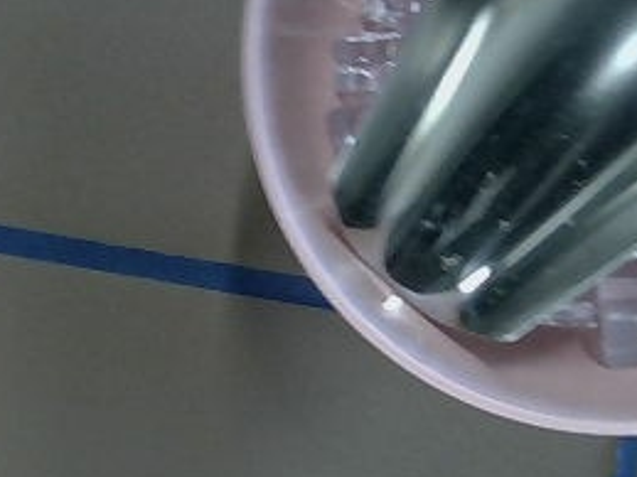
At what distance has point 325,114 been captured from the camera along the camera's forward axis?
1.142 ft

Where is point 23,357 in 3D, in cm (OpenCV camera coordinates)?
(-10.2, 4.2, 39.7)

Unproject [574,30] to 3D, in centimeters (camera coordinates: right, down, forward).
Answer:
(6.6, -5.4, 29.4)

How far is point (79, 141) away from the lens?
0.397m

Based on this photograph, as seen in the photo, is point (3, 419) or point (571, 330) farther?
point (3, 419)

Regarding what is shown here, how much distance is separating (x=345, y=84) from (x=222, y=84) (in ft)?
0.190

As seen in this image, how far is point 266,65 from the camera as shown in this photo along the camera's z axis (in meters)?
0.307

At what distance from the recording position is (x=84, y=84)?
397 millimetres

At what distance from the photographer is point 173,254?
0.395m

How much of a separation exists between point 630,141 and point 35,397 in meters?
0.221

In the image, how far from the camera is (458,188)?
31.3 cm

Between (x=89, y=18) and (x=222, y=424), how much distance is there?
147 mm

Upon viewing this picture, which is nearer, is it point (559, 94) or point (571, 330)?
point (559, 94)

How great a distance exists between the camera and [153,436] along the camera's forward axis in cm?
39.5

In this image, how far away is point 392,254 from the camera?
1.060ft

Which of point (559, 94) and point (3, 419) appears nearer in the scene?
point (559, 94)

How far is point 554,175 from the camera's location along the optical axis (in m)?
0.306

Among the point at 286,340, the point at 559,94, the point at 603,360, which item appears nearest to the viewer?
the point at 559,94

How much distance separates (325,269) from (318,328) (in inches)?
3.74

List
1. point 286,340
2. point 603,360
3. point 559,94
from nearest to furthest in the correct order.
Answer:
point 559,94, point 603,360, point 286,340

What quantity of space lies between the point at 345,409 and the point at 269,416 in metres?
0.027

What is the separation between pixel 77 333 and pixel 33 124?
0.073 meters

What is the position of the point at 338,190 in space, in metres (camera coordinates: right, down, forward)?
(0.006, -0.014, 0.323)
